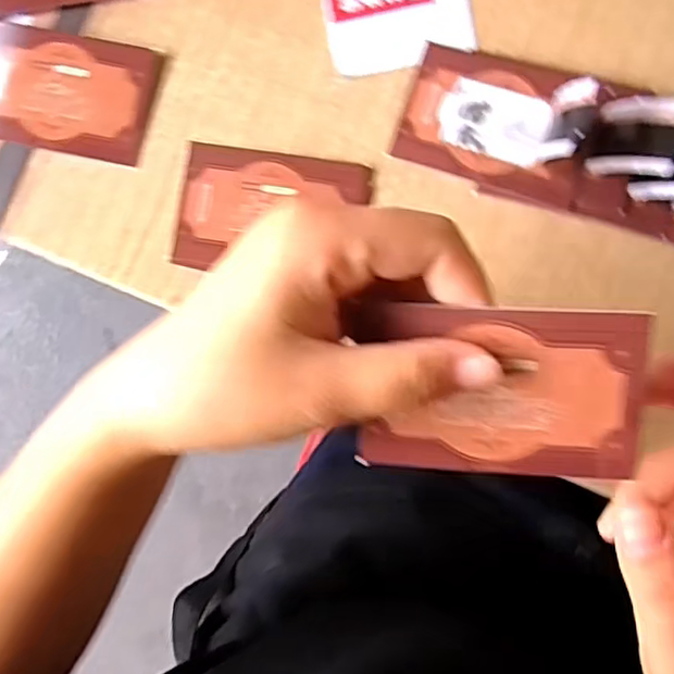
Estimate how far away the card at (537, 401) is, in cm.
19.8
